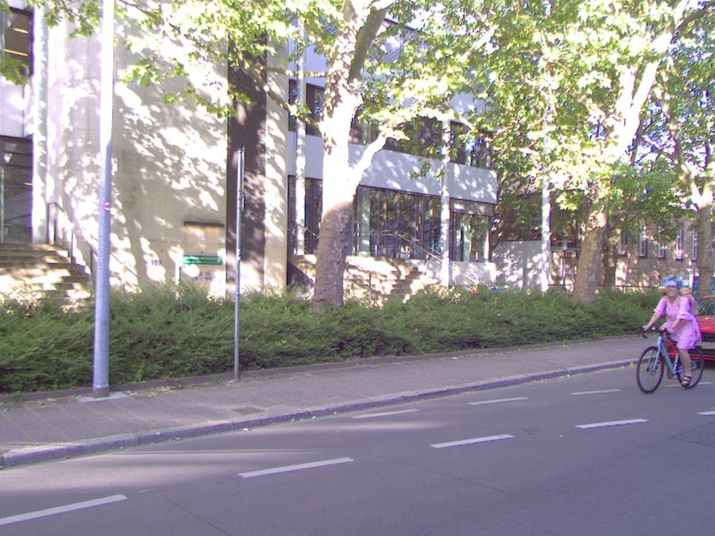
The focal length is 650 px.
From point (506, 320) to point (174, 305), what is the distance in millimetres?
7605

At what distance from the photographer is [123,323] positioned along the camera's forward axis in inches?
359

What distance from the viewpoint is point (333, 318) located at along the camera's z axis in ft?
36.2

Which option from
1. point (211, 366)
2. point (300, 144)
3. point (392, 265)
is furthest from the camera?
point (392, 265)

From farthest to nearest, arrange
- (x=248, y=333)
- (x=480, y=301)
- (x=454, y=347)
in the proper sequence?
(x=480, y=301) → (x=454, y=347) → (x=248, y=333)

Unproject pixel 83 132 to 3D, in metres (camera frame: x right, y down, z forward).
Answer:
(-7.00, -3.32, 16.27)

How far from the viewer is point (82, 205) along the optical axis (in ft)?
53.3

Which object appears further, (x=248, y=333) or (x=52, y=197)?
(x=52, y=197)

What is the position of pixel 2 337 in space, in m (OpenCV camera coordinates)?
(-4.41, 0.84, 7.86)

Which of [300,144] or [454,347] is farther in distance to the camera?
[300,144]

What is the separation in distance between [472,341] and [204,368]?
636cm

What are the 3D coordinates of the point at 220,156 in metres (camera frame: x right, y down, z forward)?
(-3.90, -3.06, 18.33)

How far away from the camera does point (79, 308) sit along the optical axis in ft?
31.2

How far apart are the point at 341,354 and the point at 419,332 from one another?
7.95 ft

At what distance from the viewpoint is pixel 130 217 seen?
16.5 m

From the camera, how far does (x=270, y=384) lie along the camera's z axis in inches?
350

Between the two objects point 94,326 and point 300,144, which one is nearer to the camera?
point 94,326

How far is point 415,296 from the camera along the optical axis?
47.1 feet

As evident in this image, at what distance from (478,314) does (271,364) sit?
6.10 m

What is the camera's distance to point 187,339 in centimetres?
922

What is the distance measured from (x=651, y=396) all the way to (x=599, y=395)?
0.68m

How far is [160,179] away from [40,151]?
297 cm

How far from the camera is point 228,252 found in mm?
18458
